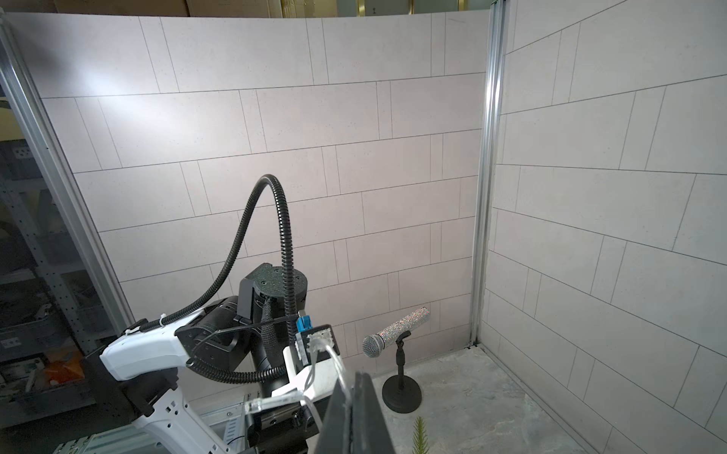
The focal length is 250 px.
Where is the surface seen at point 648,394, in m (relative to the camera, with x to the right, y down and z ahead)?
(0.561, 0.269, 0.480)

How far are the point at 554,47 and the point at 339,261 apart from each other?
0.674 metres

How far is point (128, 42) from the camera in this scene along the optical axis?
1.649ft

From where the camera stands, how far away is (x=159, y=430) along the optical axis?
0.417 m

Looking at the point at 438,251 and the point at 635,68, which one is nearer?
the point at 635,68

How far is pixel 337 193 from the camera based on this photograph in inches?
27.30

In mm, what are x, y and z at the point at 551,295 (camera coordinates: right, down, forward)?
(496, 128, 635)

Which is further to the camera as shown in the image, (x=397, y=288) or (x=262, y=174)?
(x=397, y=288)

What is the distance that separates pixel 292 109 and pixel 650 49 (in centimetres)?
64.5

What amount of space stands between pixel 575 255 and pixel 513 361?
39.4 cm

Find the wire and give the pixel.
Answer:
(285, 246)

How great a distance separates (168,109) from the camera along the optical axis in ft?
1.805

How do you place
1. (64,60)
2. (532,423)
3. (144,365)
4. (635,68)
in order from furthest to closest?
(532,423) > (64,60) > (635,68) > (144,365)

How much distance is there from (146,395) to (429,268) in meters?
0.735

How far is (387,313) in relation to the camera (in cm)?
84.4

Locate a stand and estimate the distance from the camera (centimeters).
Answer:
[401,394], 74.9 centimeters

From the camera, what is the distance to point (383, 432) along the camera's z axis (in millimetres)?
67

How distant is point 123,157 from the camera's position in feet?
1.824

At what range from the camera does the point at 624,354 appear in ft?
1.657
